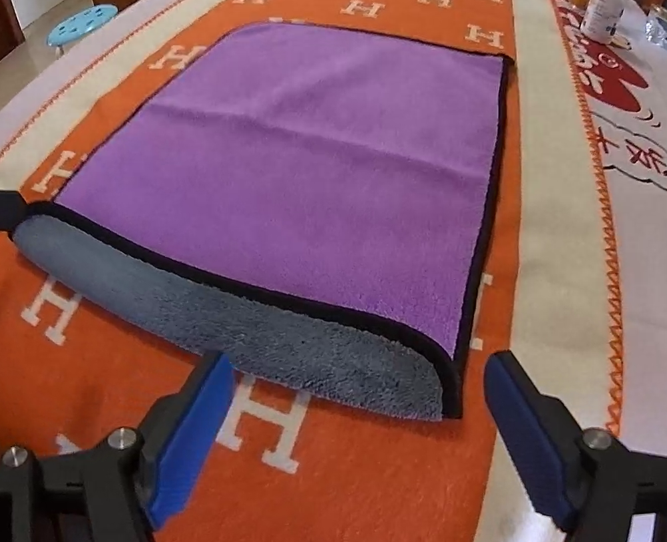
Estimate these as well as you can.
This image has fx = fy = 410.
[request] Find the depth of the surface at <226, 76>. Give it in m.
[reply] 0.324 meters
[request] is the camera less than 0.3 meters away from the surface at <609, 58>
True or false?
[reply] false
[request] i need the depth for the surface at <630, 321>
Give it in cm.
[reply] 20.4 centimeters
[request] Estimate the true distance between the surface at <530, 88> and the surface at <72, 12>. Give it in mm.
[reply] 3736 millimeters
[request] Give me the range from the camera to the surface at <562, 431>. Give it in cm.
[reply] 7.4 centimeters
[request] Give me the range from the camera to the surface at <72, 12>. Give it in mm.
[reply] 2386 millimeters
